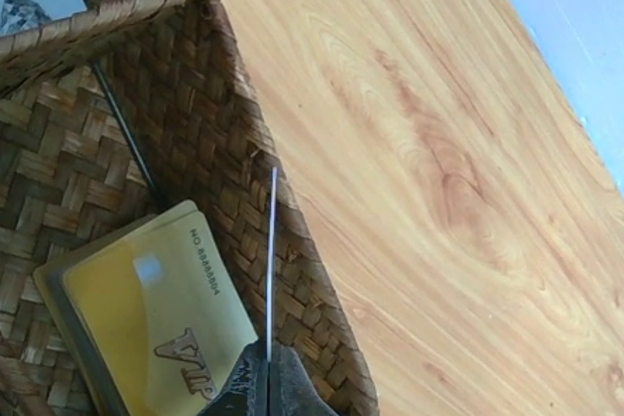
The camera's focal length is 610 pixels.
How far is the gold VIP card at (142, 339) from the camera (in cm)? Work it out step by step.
Real size ≈ 5.9 cm
Endpoints: (80, 368), (237, 296)
Apparent size = √((237 - 80)² + (368 - 296)²) = 173 px
Distance = focal length · real size / apparent size = 610 · 5.9 / 173 = 20.8 cm
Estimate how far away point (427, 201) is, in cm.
35.8
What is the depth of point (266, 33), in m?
0.275
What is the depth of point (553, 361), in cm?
47.0
